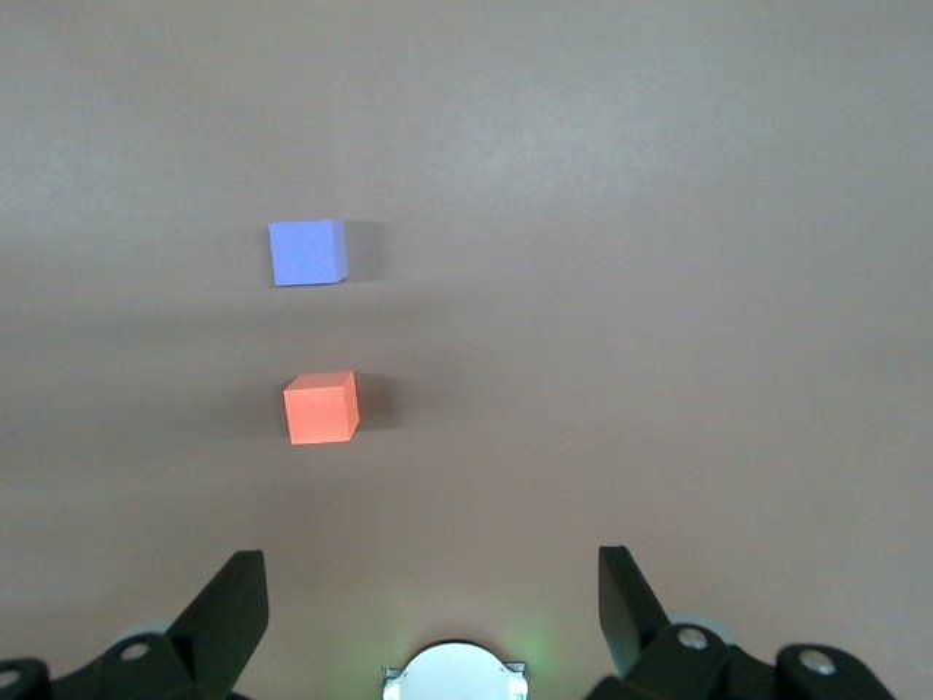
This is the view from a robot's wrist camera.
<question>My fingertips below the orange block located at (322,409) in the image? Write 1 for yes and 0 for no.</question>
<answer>1.</answer>
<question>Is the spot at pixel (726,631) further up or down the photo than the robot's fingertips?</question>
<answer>The spot at pixel (726,631) is further down in the photo.</answer>
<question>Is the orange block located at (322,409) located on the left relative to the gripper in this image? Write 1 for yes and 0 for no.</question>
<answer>1</answer>
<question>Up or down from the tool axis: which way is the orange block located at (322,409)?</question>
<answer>It's down in the gripper's frame.</answer>
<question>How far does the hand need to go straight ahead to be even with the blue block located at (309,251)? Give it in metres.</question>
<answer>I'd say 0.405 m.</answer>
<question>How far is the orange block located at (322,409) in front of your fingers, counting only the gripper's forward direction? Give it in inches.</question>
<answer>Around 16.7 in forward.</answer>
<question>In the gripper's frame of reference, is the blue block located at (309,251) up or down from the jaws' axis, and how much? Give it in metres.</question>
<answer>Shift 0.112 m up.</answer>
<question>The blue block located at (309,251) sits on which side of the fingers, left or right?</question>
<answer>Left for the blue block located at (309,251).</answer>
